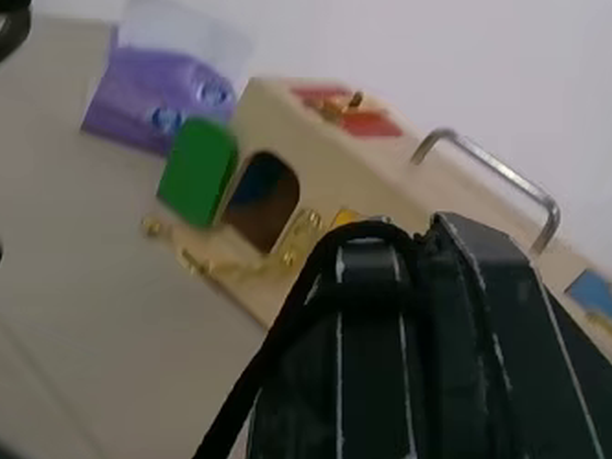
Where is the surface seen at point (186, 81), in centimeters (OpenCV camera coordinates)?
(-9.1, -11.4, 55.5)

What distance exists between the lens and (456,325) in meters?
0.070

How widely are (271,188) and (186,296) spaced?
85 mm

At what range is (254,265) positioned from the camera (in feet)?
1.477

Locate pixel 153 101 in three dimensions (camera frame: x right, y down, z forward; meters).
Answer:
(-0.113, -0.096, 0.542)

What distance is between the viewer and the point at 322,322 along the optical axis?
0.073 metres

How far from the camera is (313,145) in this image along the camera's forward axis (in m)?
0.423

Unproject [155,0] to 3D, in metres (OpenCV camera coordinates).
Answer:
(-0.119, -0.181, 0.565)

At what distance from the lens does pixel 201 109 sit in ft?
1.804

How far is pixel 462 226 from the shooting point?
8.6 cm

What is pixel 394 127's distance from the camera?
0.473m

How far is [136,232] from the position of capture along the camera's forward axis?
19.21 inches

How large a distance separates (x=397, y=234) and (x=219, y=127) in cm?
36.7

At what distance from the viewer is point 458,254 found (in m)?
0.079

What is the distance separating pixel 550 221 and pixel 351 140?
125mm
